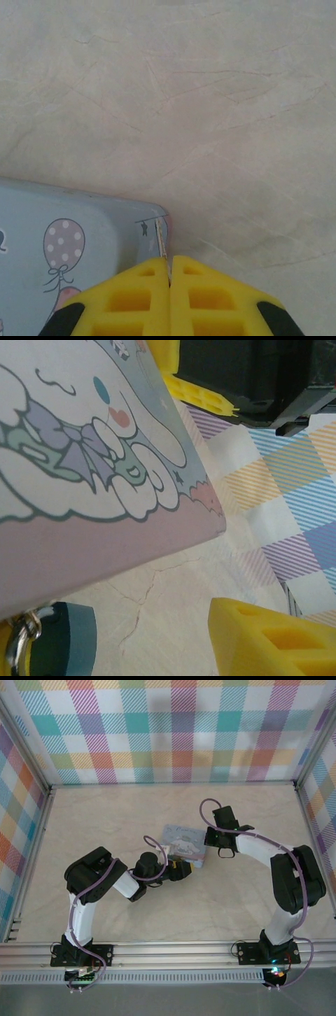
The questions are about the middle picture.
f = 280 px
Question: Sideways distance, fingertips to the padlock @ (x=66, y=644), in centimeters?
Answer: Left by 2.0 centimeters

